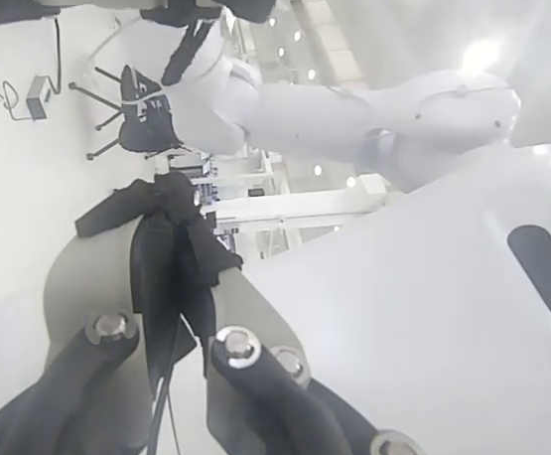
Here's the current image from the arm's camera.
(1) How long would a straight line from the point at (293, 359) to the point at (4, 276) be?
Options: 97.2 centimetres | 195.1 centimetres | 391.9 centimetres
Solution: 195.1 centimetres
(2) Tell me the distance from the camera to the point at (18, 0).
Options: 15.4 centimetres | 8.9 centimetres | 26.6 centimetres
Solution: 15.4 centimetres
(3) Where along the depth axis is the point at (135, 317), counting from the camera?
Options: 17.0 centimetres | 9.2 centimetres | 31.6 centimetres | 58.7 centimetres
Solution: 9.2 centimetres
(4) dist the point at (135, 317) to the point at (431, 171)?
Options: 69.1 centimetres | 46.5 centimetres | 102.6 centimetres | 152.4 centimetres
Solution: 46.5 centimetres
